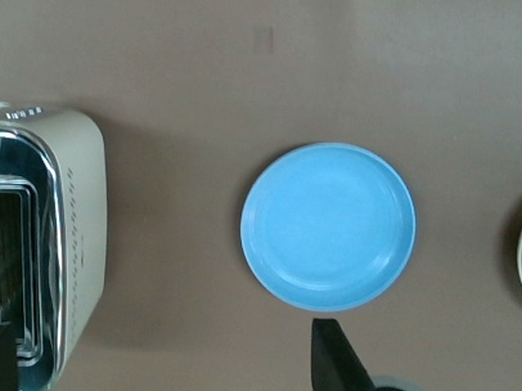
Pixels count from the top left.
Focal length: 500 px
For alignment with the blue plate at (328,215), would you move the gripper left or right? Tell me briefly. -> Right, I think.
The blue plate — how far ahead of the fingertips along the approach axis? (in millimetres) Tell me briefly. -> 414 millimeters along the approach axis.
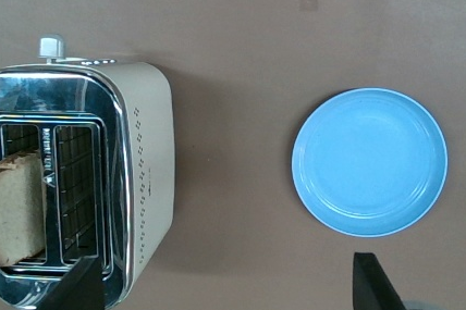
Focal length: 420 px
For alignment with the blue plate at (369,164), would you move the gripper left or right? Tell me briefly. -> Right, I think.
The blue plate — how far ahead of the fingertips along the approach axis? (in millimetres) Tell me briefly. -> 391 millimeters along the approach axis.
